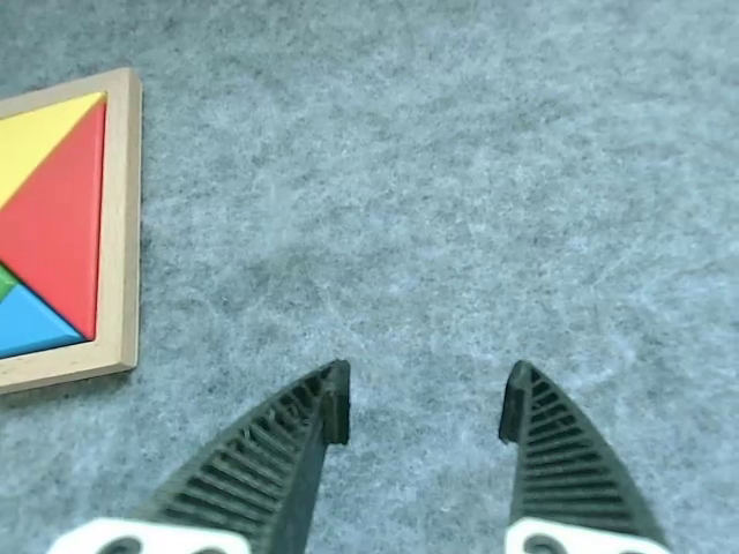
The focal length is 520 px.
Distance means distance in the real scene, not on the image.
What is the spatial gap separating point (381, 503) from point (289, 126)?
13.2cm

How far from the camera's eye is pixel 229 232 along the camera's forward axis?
0.180 metres

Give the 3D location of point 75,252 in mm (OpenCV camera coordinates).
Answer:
(-104, -9, 178)

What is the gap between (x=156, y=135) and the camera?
0.202 m

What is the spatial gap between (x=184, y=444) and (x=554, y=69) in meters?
0.172

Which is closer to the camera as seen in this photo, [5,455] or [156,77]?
[5,455]

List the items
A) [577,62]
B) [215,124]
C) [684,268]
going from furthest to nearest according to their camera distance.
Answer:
[215,124] > [577,62] > [684,268]

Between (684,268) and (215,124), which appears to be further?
(215,124)

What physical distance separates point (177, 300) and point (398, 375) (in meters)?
0.080

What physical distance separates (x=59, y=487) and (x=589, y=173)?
19.1 centimetres

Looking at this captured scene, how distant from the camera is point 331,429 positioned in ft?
0.364

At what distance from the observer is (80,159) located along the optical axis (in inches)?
7.55

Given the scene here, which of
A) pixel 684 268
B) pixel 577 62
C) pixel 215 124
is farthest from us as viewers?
pixel 215 124

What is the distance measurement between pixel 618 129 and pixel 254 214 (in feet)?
0.404

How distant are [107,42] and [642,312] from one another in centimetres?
23.4

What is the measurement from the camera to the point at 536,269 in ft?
0.515

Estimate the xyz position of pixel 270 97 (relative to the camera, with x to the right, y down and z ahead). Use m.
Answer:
(-0.042, -0.068, 0.198)

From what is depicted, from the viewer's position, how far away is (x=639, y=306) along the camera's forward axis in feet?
0.485

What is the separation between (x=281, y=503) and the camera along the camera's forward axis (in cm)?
8.3

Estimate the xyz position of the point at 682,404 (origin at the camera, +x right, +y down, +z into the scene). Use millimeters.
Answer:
(79, 33, 138)

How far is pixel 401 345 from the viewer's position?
6.15 inches

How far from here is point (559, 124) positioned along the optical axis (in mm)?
172

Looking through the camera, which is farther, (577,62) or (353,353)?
(577,62)
